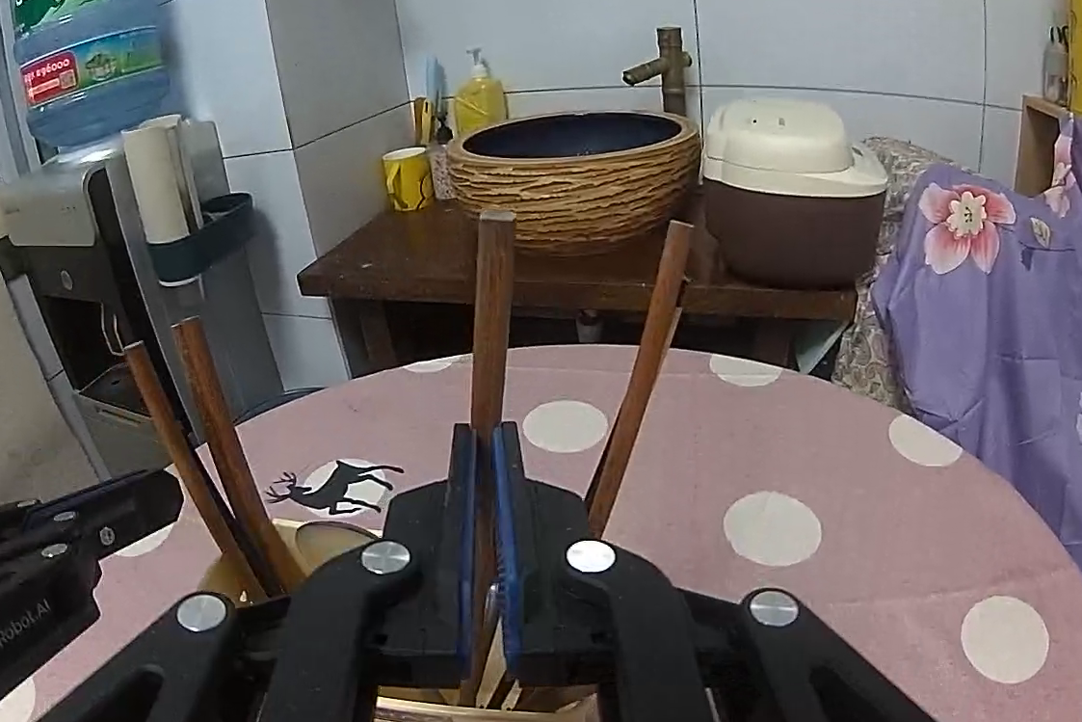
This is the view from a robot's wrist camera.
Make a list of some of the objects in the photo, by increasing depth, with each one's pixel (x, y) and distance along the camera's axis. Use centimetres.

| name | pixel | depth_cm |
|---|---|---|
| rice cooker | [790, 201] | 57.3 |
| woven vessel sink | [589, 182] | 72.1 |
| bronze faucet | [672, 63] | 92.2 |
| yellow mug | [408, 173] | 108.7 |
| yellow soap bottle | [481, 101] | 109.3 |

